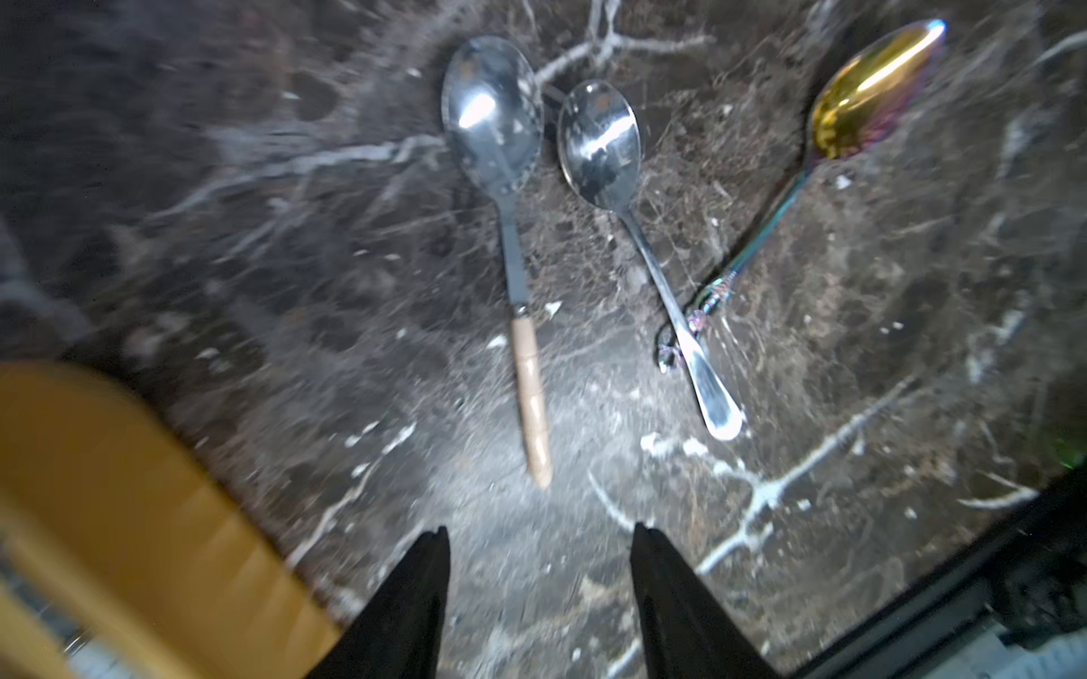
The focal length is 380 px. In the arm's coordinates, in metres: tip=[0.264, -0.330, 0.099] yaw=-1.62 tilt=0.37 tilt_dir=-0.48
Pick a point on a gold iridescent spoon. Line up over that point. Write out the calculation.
Gold iridescent spoon: pixel (865, 99)
Where the gripper would land: (506, 419)
Offset right in the picture ≈ 0.154 m
Offset up in the picture ≈ 0.132 m
Picture right, in the arm's axes = (cos(yaw), sin(yaw)) = (cos(-1.62), sin(-1.62)) = (-0.049, -0.999)
Picture up, in the arm's axes = (-sin(yaw), cos(yaw)) = (0.999, -0.049)
Move = offset right × picture right + offset up × picture up = 0.154 × (-0.049, -0.999) + 0.132 × (0.999, -0.049) = (0.124, -0.160) m
New position = tip + move = (0.264, -0.330) + (0.124, -0.160) = (0.388, -0.490) m
Distance to move = √(0.124² + (-0.160)²) = 0.202 m
Already lined up (within 0.02 m)? 0.202 ≥ 0.02, so no
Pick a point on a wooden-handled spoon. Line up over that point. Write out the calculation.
Wooden-handled spoon: pixel (530, 387)
Where the gripper would land: (506, 419)
Offset right in the picture ≈ 0.010 m
Offset up in the picture ≈ 0.016 m
Picture right, in the arm's axes = (cos(yaw), sin(yaw)) = (cos(-1.62), sin(-1.62)) = (-0.049, -0.999)
Picture up, in the arm's axes = (-sin(yaw), cos(yaw)) = (0.999, -0.049)
Move = offset right × picture right + offset up × picture up = 0.010 × (-0.049, -0.999) + 0.016 × (0.999, -0.049) = (0.015, -0.011) m
New position = tip + move = (0.264, -0.330) + (0.015, -0.011) = (0.279, -0.341) m
Distance to move = √(0.015² + (-0.011)²) = 0.019 m
Already lined up (within 0.02 m)? 0.019 < 0.02, so yes
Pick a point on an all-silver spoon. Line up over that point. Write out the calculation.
All-silver spoon: pixel (599, 147)
Where the gripper would land: (506, 419)
Offset right in the picture ≈ 0.039 m
Offset up in the picture ≈ 0.111 m
Picture right, in the arm's axes = (cos(yaw), sin(yaw)) = (cos(-1.62), sin(-1.62)) = (-0.049, -0.999)
Picture up, in the arm's axes = (-sin(yaw), cos(yaw)) = (0.999, -0.049)
Move = offset right × picture right + offset up × picture up = 0.039 × (-0.049, -0.999) + 0.111 × (0.999, -0.049) = (0.109, -0.044) m
New position = tip + move = (0.264, -0.330) + (0.109, -0.044) = (0.373, -0.374) m
Distance to move = √(0.109² + (-0.044)²) = 0.118 m
Already lined up (within 0.02 m)? 0.118 ≥ 0.02, so no
